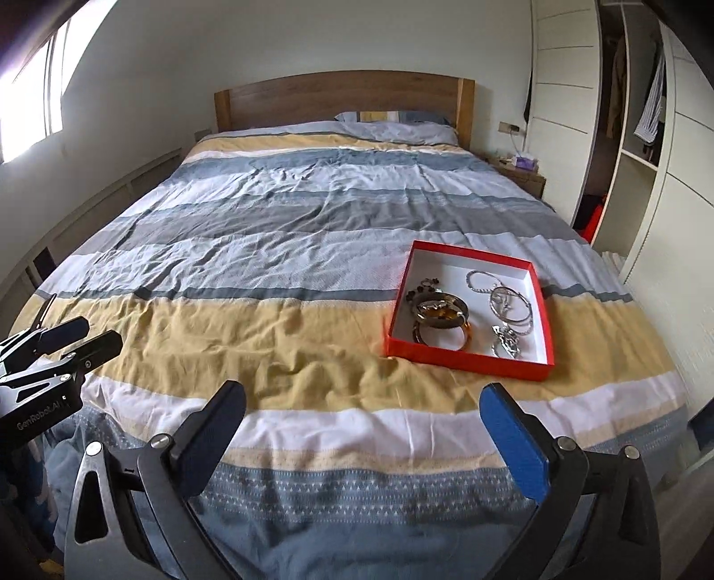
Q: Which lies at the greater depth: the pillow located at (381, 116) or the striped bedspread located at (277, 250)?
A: pillow
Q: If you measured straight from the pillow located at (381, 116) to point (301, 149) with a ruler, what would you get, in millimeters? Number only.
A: 667
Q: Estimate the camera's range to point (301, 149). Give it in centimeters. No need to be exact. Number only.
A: 122
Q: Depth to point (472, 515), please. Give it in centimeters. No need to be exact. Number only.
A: 17
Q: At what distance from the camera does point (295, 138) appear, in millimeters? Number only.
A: 1309
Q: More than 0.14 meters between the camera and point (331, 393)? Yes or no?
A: Yes
